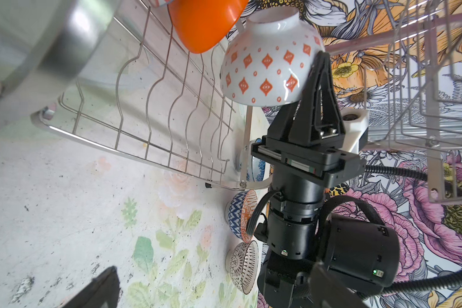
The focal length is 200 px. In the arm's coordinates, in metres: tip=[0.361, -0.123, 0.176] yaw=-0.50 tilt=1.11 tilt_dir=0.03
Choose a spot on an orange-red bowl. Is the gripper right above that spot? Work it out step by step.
Orange-red bowl: pixel (204, 19)
Spot straight below the gripper: (54, 228)
Error right in the image ~ 0.081 m
Error up in the image ~ 0.188 m
Image right, in the arm's axes = (cos(yaw), sin(yaw)) = (cos(-0.50), sin(-0.50)) = (0.878, -0.479)
Image up, in the arm's axes = (-sin(yaw), cos(yaw)) = (0.479, 0.878)
Move = error right * image right + error up * image up = 0.081 * (0.878, -0.479) + 0.188 * (0.479, 0.878) = (0.161, 0.126) m
New position = tip + move = (0.361, -0.123) + (0.161, 0.126) = (0.522, 0.003) m
Distance to move = sqrt(0.161**2 + 0.126**2) = 0.204 m
Lined up (within 0.02 m)? 0.204 >= 0.02, so no
